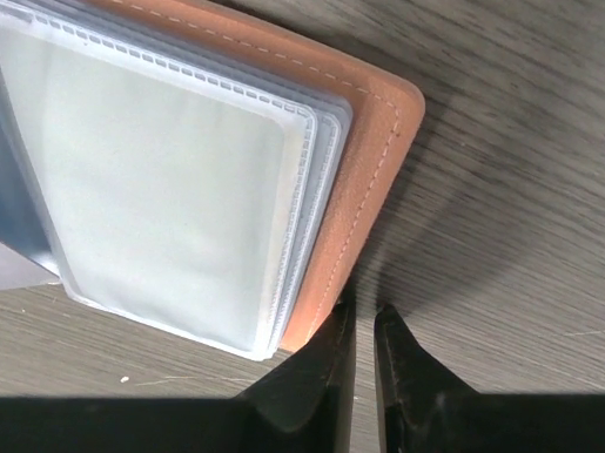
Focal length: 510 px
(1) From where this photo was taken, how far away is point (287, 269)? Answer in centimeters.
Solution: Depth: 11.8 cm.
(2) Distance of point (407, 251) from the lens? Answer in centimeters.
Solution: I'd estimate 12.3 cm.
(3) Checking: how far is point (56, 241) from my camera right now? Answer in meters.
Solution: Roughly 0.129 m from the viewpoint.
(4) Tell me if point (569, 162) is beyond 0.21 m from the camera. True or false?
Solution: false
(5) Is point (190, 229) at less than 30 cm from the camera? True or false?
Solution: true
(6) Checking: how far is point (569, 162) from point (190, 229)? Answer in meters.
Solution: roughly 0.079 m
